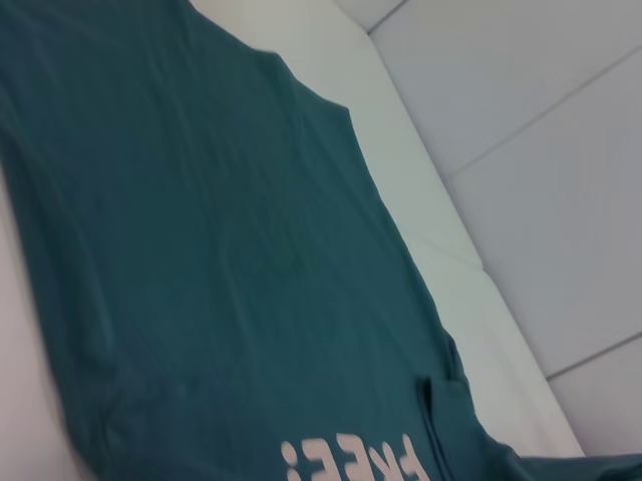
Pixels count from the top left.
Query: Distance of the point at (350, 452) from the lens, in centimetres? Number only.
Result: 42.9
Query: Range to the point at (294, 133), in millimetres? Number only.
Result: 670
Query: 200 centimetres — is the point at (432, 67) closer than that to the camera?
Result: yes
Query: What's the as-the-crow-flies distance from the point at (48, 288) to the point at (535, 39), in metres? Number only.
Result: 0.999
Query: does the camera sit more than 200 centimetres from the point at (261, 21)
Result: no
